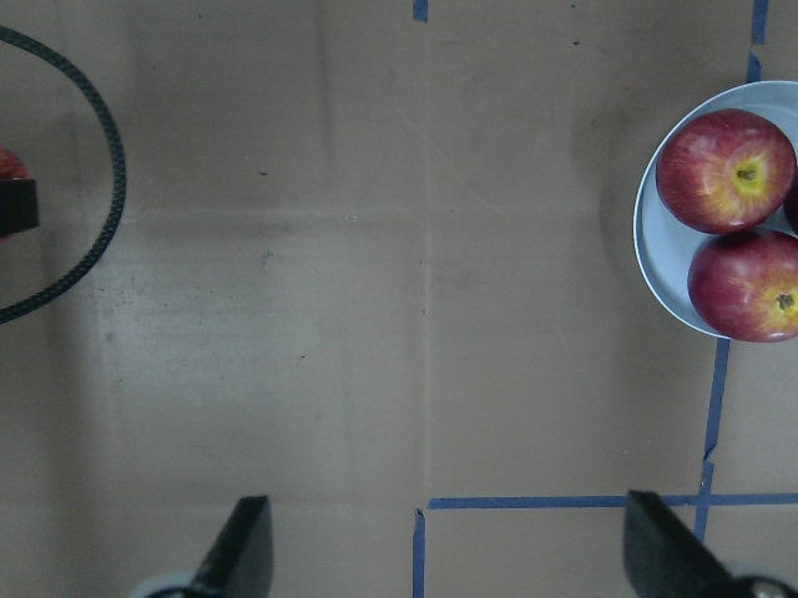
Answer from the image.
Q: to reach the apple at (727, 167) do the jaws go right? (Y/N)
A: Y
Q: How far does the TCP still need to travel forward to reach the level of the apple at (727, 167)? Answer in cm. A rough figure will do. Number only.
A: 21
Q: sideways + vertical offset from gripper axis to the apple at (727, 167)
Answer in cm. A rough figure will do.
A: right 19, then up 12
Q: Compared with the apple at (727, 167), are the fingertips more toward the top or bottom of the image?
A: bottom
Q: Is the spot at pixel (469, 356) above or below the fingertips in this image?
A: above
